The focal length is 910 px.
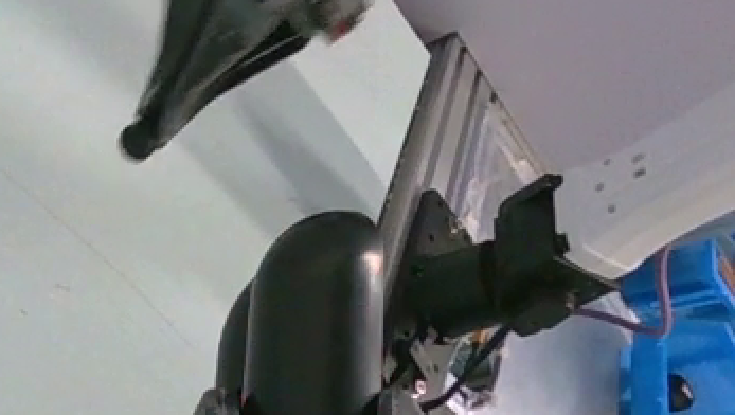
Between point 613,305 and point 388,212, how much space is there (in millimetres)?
392

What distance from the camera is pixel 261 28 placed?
0.329 meters

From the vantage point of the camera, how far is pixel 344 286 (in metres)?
0.144

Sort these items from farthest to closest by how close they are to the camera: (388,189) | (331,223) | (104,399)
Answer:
1. (388,189)
2. (104,399)
3. (331,223)

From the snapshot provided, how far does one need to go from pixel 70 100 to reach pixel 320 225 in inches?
14.30

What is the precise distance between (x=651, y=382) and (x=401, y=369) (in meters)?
0.411

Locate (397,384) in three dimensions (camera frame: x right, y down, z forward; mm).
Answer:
(20, 122, 623)

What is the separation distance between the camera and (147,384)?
456mm

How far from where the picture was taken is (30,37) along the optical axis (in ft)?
1.537

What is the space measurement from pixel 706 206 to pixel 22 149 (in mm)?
368

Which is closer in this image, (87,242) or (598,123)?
(87,242)

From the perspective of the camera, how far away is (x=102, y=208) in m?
0.470

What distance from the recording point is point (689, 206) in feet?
1.723

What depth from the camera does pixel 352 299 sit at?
0.473 ft

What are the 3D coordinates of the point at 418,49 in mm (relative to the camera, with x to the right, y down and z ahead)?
(44, -139, 834)

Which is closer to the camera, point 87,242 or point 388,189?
point 87,242

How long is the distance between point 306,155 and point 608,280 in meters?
0.220

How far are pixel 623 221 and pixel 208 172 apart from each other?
24.9 centimetres

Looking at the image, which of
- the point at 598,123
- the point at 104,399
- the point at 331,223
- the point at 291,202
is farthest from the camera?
the point at 598,123

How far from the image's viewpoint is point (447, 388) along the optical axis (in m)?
0.667

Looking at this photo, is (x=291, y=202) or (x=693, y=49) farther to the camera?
(x=693, y=49)

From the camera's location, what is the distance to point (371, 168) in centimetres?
70.7

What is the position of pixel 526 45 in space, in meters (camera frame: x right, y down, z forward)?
(0.150, -0.153, 0.895)
